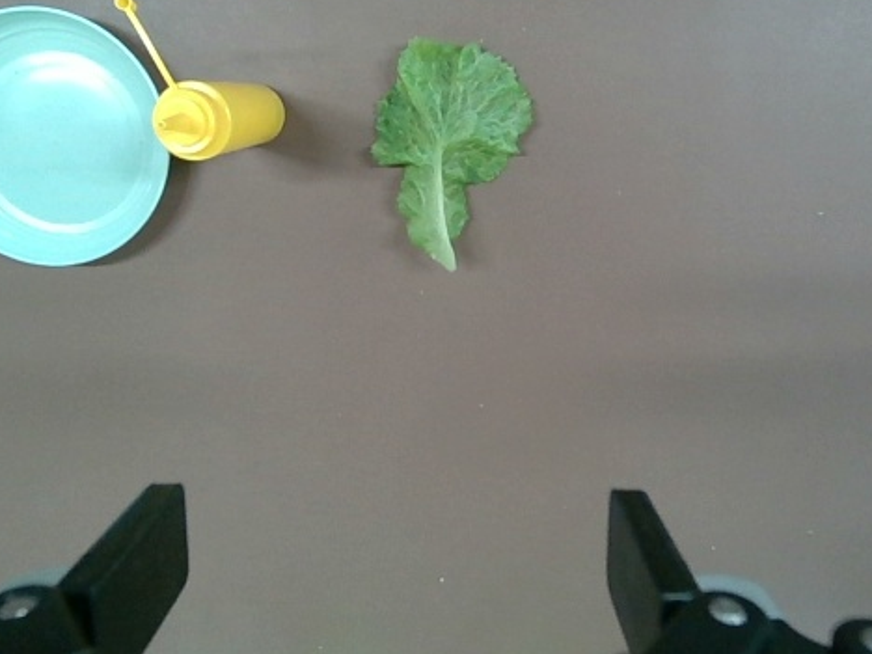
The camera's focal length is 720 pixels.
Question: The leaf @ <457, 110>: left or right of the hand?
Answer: Pretty sure it's right.

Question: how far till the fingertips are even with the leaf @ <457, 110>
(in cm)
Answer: Estimated 40.1 centimetres.

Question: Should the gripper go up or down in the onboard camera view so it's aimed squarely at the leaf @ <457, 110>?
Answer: The gripper should go up.

